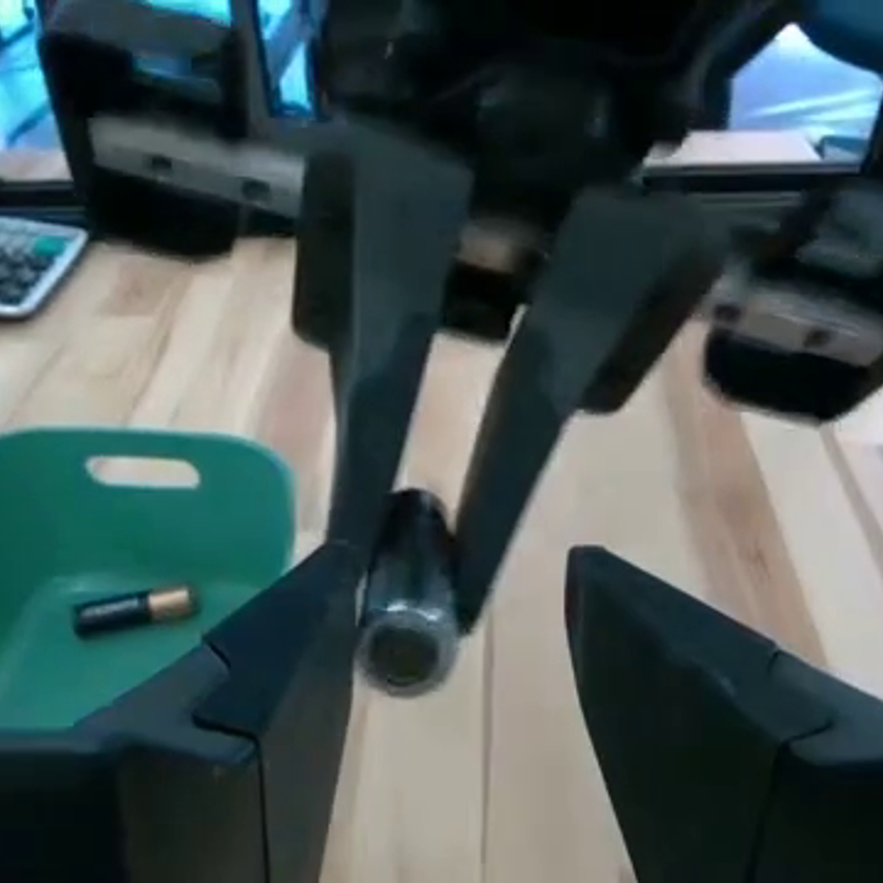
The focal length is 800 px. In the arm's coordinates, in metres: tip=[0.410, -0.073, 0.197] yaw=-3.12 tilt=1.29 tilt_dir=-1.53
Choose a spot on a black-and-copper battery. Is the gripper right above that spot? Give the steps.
Black-and-copper battery: at (160, 604)
Spot straight below the gripper: (468, 595)
Gap right in the picture ≈ -0.119 m
Gap up in the picture ≈ 0.150 m
Picture right, in the arm's axes = (cos(yaw), sin(yaw)) = (cos(-3.12), sin(-3.12)) = (-1.000, -0.022)
Picture up, in the arm's axes = (-sin(yaw), cos(yaw)) = (0.022, -1.000)
Move = gap right · picture right + gap up · picture up = -0.119 · (-1.000, -0.022) + 0.150 · (0.022, -1.000) = (0.122, -0.147) m
Goal = tip + move = (0.410, -0.073) + (0.122, -0.147) = (0.532, -0.220) m
Distance to move = √(0.122² + (-0.147)²) = 0.191 m
Lined up (within 0.02 m)? 0.191 ≥ 0.02, so no
